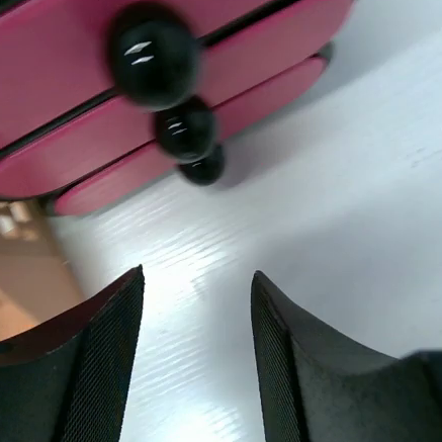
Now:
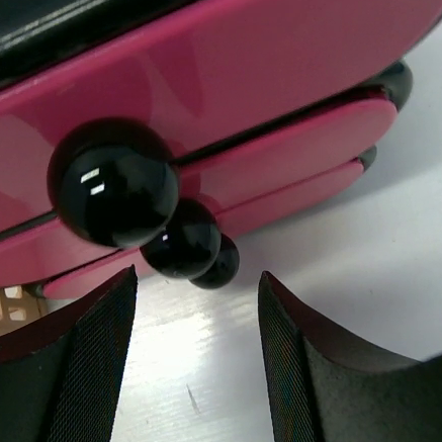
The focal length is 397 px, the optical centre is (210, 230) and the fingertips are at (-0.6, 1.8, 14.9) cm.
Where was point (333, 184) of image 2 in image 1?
[300, 83]
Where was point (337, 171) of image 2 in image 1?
[301, 67]
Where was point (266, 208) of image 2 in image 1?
[246, 108]
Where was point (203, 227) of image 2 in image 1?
[206, 114]
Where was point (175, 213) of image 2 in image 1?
[185, 101]
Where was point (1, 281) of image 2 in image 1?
[25, 192]
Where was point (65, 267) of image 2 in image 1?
[73, 178]
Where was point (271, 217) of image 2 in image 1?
[250, 120]
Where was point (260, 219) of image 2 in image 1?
[241, 122]
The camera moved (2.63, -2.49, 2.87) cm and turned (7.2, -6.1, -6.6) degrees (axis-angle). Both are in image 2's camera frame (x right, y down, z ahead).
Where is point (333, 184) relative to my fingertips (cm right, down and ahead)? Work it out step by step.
Match in image 1: (300, 83)
Lens distortion: small
Without the rotation = (300, 83) rotated by (-7.2, 6.1, 6.6) degrees = (355, 147)
Disparity in y = 147 - 184 = -37 px
Pixels from centre = 147 - 230 = -83 px
Depth = (focal length × move down - pixels from centre × move ahead) / disparity = (397 × (-2.49) - (-83) × 2.87) / (-37) = (-988.53 - (-238.21)) / (-37) = -750.32 / (-37) = 20.3 cm
Right of the camera = (x - centre x) × depth / focal length = (333 - 210) × 20.3 / 397 = 6.3 cm
Down from the camera = (y - centre y) × depth / focal length = (184 - 230) × 20.3 / 397 = -2.4 cm
From the fingertips = (right, down, depth) - fingertips = (6.3, -2.4, 20.3) - (-0.6, 1.8, 14.9) = (6.9, -4.2, 5.4) cm
Between the fingers? no
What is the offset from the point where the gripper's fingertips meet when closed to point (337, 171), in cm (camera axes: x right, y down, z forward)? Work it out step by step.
Match in image 1: (301, 67)
Lens distortion: small
Without the rotation = (301, 67) rotated by (-7.2, 6.1, 6.6) degrees = (357, 132)
Disparity in y = 132 - 171 = -39 px
Pixels from centre = 132 - 230 = -98 px
Depth = (focal length × move down - pixels from centre × move ahead) / disparity = (397 × (-2.49) - (-98) × 2.87) / (-39) = (-988.53 - (-281.26)) / (-39) = -707.27 / (-39) = 18.1 cm
Right of the camera = (x - centre x) × depth / focal length = (337 - 210) × 18.1 / 397 = 5.8 cm
Down from the camera = (y - centre y) × depth / focal length = (171 - 230) × 18.1 / 397 = -2.7 cm
From the fingertips = (right, down, depth) - fingertips = (5.8, -2.7, 18.1) - (-0.6, 1.8, 14.9) = (6.4, -4.5, 3.2) cm
Between the fingers? no
